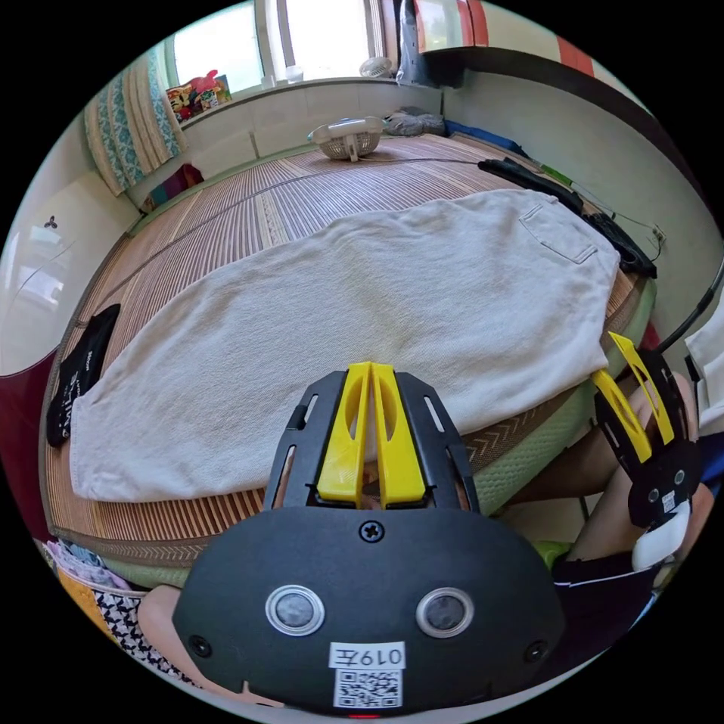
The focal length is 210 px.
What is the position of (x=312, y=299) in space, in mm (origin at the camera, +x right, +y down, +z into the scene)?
(-60, -75, 248)

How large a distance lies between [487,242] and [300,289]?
0.306 m

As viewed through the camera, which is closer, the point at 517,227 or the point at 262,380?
the point at 262,380

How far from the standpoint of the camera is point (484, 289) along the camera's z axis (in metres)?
0.248

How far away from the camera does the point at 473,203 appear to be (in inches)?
12.95

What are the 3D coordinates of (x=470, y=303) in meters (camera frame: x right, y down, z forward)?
(0.133, -0.072, 0.239)

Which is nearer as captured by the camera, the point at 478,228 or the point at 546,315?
the point at 546,315

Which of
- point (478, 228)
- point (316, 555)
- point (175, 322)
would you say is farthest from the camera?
point (478, 228)

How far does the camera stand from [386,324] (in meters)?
0.227

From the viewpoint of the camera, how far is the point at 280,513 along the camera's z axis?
0.162 feet

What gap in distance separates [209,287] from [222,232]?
28.5 cm

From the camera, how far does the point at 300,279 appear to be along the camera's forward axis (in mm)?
262

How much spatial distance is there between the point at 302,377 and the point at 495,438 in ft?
0.682

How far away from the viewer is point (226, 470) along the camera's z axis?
0.168 m

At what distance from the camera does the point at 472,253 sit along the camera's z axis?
279 mm

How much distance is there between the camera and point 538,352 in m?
0.201

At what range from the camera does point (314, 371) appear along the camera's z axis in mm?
213

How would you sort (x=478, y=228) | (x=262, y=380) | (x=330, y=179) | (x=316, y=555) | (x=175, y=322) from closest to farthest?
(x=316, y=555), (x=262, y=380), (x=175, y=322), (x=478, y=228), (x=330, y=179)

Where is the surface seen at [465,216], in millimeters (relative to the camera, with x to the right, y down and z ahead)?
(191, -271, 317)

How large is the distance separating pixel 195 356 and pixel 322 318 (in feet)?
0.555

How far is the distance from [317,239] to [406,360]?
0.738 ft

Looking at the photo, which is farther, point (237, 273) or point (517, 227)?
point (517, 227)

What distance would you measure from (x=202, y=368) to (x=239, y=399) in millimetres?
71
